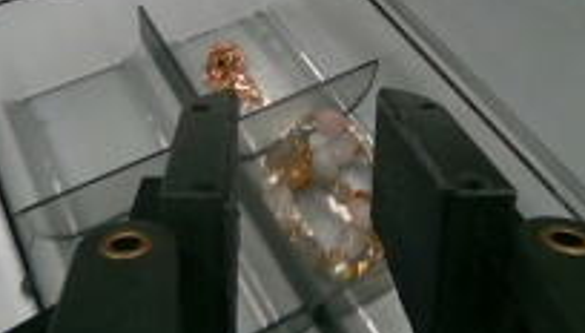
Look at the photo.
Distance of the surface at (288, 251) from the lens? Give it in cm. Approx. 17.2 cm.
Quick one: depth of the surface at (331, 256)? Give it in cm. Approx. 18.5 cm.
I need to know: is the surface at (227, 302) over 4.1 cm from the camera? Yep.
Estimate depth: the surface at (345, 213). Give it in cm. Approx. 19.0 cm.
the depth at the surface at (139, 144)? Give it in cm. Approx. 20.9 cm.
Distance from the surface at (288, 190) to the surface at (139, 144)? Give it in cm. Approx. 5.5 cm.
